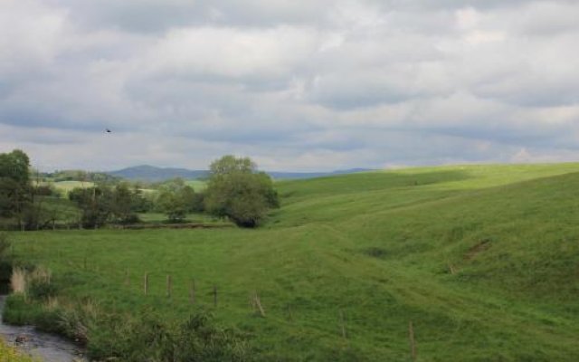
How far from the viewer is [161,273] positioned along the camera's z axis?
58969 mm

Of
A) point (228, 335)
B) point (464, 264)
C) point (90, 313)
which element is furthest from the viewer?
point (464, 264)

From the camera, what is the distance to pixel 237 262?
205 feet

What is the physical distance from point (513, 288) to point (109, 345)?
29.6m

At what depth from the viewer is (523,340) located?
33906 mm

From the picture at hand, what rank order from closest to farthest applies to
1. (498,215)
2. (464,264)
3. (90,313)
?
(90,313)
(464,264)
(498,215)

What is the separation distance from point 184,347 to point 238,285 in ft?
63.4

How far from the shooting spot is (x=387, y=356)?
102 feet

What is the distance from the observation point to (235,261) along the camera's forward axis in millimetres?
63375

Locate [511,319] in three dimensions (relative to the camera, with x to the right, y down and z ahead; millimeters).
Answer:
(14657, 9104, 38438)

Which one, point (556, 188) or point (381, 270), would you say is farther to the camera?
point (556, 188)

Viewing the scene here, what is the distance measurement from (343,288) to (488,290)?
1124 cm

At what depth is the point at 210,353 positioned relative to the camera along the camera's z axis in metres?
31.0

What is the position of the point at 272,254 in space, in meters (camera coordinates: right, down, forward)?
(-1.78, 7.82, 61.81)

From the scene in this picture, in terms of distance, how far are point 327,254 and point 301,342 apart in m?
24.6

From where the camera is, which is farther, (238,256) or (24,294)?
(238,256)

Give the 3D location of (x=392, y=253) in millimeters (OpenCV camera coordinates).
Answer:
(10522, 7463, 59688)

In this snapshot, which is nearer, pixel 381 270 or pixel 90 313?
pixel 90 313

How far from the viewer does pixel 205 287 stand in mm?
51375

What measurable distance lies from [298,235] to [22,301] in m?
32.6

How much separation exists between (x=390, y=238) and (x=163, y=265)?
82.8 ft

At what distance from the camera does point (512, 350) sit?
32.3 metres

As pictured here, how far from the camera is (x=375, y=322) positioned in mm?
38969
